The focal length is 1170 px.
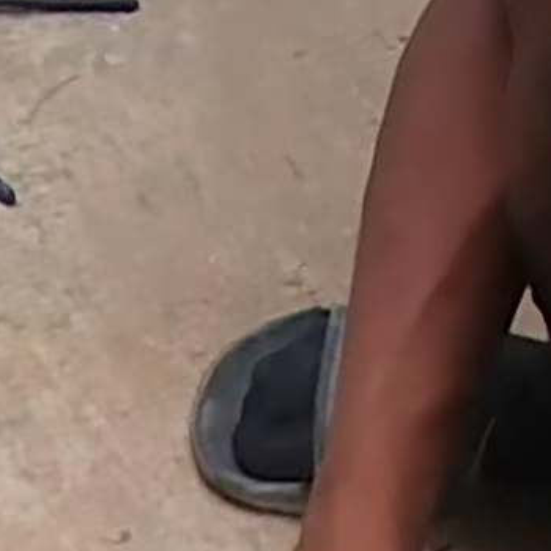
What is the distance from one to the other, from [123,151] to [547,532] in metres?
0.331

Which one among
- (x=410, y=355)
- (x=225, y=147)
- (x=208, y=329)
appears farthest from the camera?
(x=225, y=147)

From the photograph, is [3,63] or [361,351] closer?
[361,351]

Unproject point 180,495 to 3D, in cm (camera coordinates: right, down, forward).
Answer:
(-4.9, 11.2, 59.9)

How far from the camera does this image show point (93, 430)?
0.612 metres

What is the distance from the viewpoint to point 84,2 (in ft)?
2.579

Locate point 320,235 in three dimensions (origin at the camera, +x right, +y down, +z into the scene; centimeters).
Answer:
(2.6, -2.4, 68.9)

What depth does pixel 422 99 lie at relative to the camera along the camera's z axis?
0.404m

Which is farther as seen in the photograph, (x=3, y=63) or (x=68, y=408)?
(x=3, y=63)

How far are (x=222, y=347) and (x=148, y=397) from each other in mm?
51

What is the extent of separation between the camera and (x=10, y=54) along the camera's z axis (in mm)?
771

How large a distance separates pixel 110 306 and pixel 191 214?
0.079 m

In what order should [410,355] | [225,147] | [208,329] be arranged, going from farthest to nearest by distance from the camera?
1. [225,147]
2. [208,329]
3. [410,355]

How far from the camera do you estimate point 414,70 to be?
414 millimetres

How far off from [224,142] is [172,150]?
3.3cm

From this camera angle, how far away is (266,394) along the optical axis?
1.948 feet

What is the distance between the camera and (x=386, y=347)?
397 mm

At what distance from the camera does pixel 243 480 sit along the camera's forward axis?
1.922ft

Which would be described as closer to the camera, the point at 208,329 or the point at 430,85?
the point at 430,85

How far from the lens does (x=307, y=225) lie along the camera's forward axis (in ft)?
2.281

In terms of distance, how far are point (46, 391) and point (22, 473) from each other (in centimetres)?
4.8

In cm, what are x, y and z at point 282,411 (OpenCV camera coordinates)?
(0.3, 6.8, 58.7)

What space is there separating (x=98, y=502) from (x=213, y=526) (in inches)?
2.33
